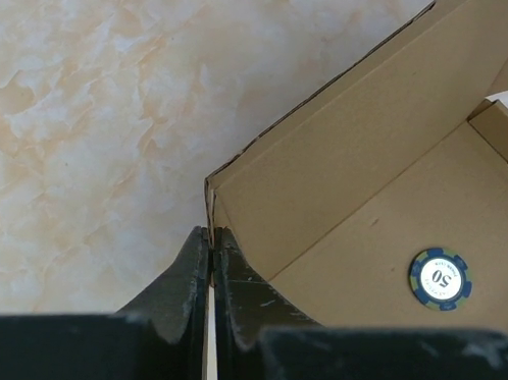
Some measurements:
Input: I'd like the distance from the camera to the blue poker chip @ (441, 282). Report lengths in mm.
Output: About 283 mm.
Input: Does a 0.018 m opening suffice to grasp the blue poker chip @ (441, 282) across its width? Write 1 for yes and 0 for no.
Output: 0
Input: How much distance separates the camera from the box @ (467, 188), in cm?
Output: Around 29.5 cm.
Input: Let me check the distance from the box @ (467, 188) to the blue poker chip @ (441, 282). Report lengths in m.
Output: My estimate is 0.066 m.
